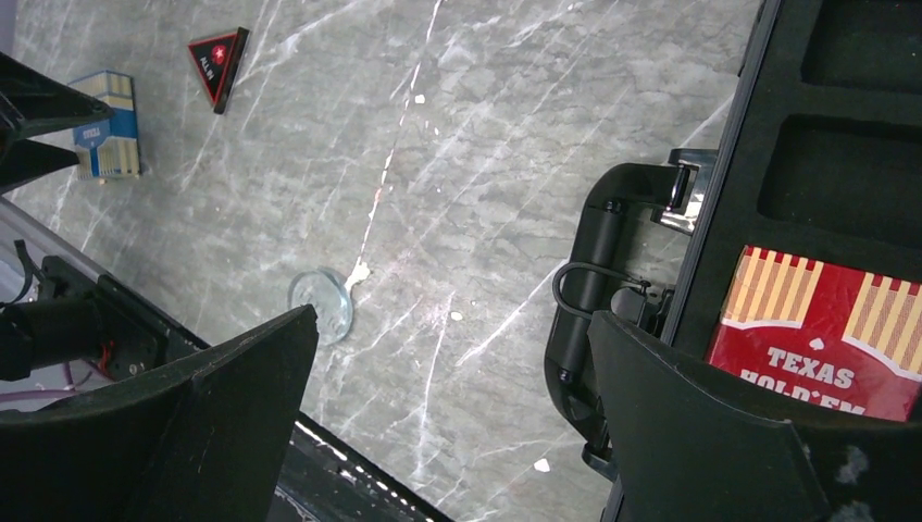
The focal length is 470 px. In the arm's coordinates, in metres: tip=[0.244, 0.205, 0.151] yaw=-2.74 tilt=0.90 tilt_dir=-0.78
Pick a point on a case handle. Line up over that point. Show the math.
Case handle: at (593, 283)
Where the gripper would land: (553, 282)
Error right in the image ~ 0.021 m
Error up in the image ~ 0.000 m
Image right, in the arm's axes = (cos(yaw), sin(yaw)) = (cos(-2.74), sin(-2.74)) = (-0.920, -0.391)
Image up, in the arm's axes = (-sin(yaw), cos(yaw)) = (0.391, -0.920)
Move = error right * image right + error up * image up = 0.021 * (-0.920, -0.391) + 0.000 * (0.391, -0.920) = (-0.019, -0.008) m
Target = tip + move = (0.244, 0.205) + (-0.019, -0.008) = (0.225, 0.197) m
Length of the move = sqrt((-0.019)**2 + (-0.008)**2) = 0.021 m
Already lined up (within 0.02 m)? 0.021 >= 0.02, so no
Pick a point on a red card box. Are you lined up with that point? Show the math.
Red card box: at (826, 337)
Where the gripper would land: (553, 282)
Error right in the image ~ 0.114 m
Error up in the image ~ -0.013 m
Image right, in the arm's axes = (cos(yaw), sin(yaw)) = (cos(-2.74), sin(-2.74)) = (-0.920, -0.391)
Image up, in the arm's axes = (-sin(yaw), cos(yaw)) = (0.391, -0.920)
Move = error right * image right + error up * image up = 0.114 * (-0.920, -0.391) + (-0.013) * (0.391, -0.920) = (-0.110, -0.033) m
Target = tip + move = (0.244, 0.205) + (-0.110, -0.033) = (0.134, 0.172) m
Length of the move = sqrt((-0.110)**2 + (-0.033)**2) = 0.115 m
Lined up (within 0.02 m)? 0.115 >= 0.02, so no
